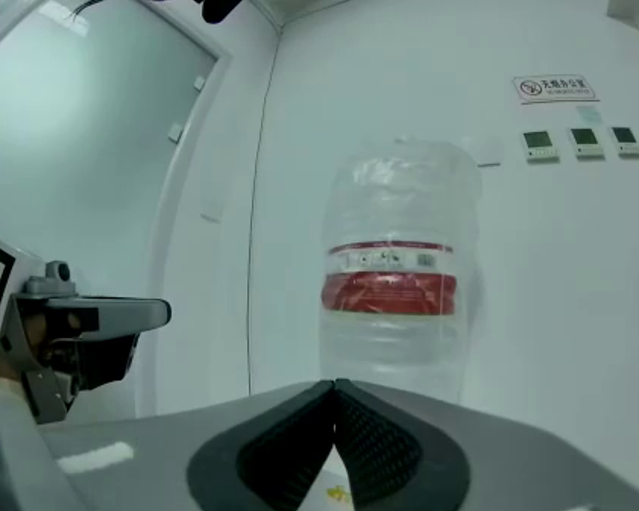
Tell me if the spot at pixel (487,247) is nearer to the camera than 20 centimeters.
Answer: no
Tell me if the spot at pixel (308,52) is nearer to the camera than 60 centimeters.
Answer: no
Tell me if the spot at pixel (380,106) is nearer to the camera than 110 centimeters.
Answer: yes
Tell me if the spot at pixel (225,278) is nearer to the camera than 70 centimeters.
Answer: no
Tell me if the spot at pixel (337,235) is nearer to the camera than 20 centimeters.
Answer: no
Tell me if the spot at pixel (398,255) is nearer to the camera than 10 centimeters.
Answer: no
